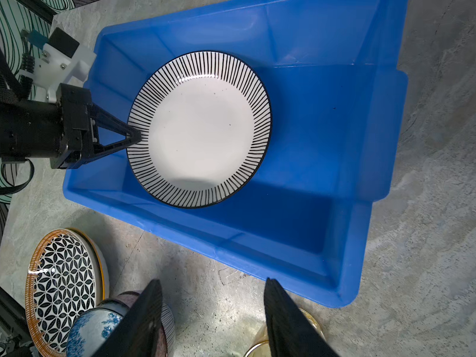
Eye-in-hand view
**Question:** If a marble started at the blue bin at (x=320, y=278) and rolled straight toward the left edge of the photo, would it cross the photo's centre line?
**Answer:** Yes.

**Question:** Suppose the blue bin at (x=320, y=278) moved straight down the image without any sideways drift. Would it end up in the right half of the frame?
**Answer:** Yes.

